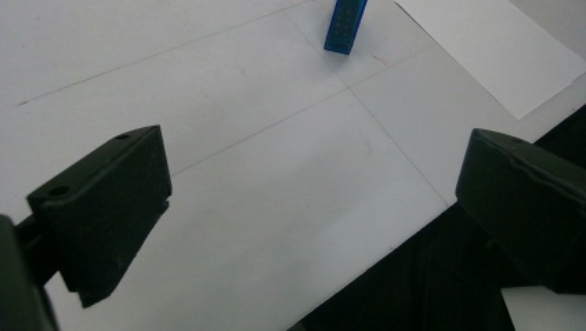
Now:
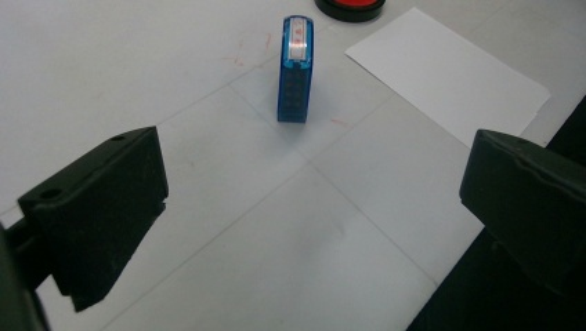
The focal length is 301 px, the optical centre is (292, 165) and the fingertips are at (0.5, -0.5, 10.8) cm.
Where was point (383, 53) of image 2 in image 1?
[432, 6]
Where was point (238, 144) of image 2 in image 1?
[285, 62]
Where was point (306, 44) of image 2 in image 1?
out of view
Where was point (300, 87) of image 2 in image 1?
[350, 21]
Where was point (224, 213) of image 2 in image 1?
[267, 115]
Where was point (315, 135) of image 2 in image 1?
[357, 67]
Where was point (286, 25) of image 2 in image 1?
out of view
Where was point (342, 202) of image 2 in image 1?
[373, 125]
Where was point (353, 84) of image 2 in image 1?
[398, 30]
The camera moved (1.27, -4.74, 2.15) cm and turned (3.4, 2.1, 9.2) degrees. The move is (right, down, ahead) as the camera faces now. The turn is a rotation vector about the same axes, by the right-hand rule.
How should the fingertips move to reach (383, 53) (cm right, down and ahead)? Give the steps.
Same point in image 1: (432, 6)
Lens distortion: small
Corrected for the turn = (432, 6) rotated by (-3.4, -2.1, -9.2) degrees = (390, 12)
Shift in y = 12 − 53 = -41 px
Pixels from centre = 12 − 165 = -153 px
Depth = (focal length × move down − pixels from centre × move ahead) ÷ shift = (301 × (-4.74) − (-153) × 2.15) ÷ (-41) = (-1426.74 − (-328.95)) ÷ (-41) = -1097.79 ÷ (-41) = 26.8 cm
Right of the camera = (x − centre x) × depth ÷ focal length = (383 − 292) × 26.8 ÷ 301 = 8.1 cm
Down from the camera = (y − centre y) × depth ÷ focal length = (53 − 165) × 26.8 ÷ 301 = -10.0 cm
Offset = (right, down, depth) − fingertips = (8.1, -10.0, 26.8) − (0.5, -0.5, 10.8) = (7.6, -9.5, 16.0) cm
Would closing now pinch that exact spot? no
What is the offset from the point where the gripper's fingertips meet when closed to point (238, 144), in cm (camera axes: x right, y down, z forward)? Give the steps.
Same point in image 1: (285, 62)
Lens distortion: small
Corrected for the turn = (285, 62) rotated by (-3.4, -2.1, -9.2) degrees = (259, 85)
Shift in y = 85 − 144 = -59 px
Pixels from centre = 85 − 165 = -80 px
Depth = (focal length × move down − pixels from centre × move ahead) ÷ shift = (301 × (-4.74) − (-80) × 2.15) ÷ (-59) = (-1426.74 − (-172)) ÷ (-59) = -1254.74 ÷ (-59) = 21.3 cm
Right of the camera = (x − centre x) × depth ÷ focal length = (238 − 292) × 21.3 ÷ 301 = -3.8 cm
Down from the camera = (y − centre y) × depth ÷ focal length = (144 − 165) × 21.3 ÷ 301 = -1.5 cm
Offset = (right, down, depth) − fingertips = (-3.8, -1.5, 21.3) − (0.5, -0.5, 10.8) = (-4.3, -1.0, 10.5) cm
Would closing now pinch that exact spot? no
